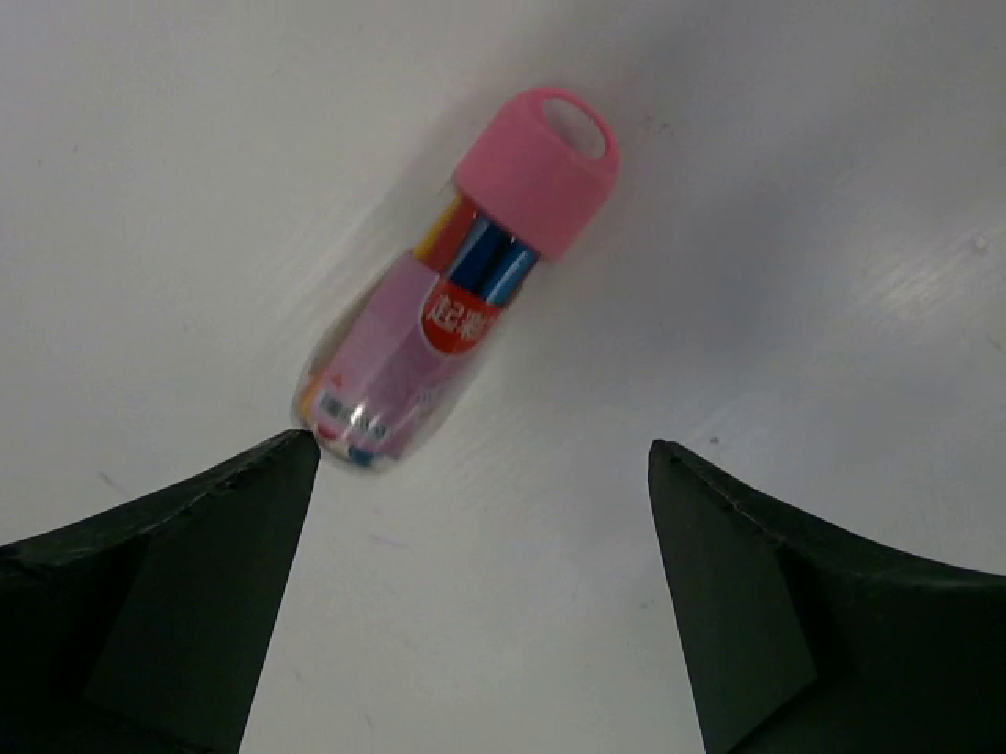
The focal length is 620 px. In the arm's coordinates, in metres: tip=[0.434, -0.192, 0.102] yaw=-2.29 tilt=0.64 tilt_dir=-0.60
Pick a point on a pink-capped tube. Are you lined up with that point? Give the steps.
Pink-capped tube: pixel (456, 324)
Going straight down, the gripper lands at: (507, 372)
Error right in the picture: about -0.012 m
Error up in the picture: about 0.024 m
Picture right, in the arm's axes = (cos(yaw), sin(yaw)) = (cos(-2.29), sin(-2.29)) = (-0.659, -0.752)
Picture up, in the arm's axes = (-sin(yaw), cos(yaw)) = (0.752, -0.659)
Move = error right * picture right + error up * picture up = -0.012 * (-0.659, -0.752) + 0.024 * (0.752, -0.659) = (0.026, -0.007) m
New position = tip + move = (0.434, -0.192) + (0.026, -0.007) = (0.460, -0.199) m
Length of the move = sqrt(0.026^2 + (-0.007)^2) = 0.027 m
Lined up (within 0.02 m)? 0.027 >= 0.02, so no
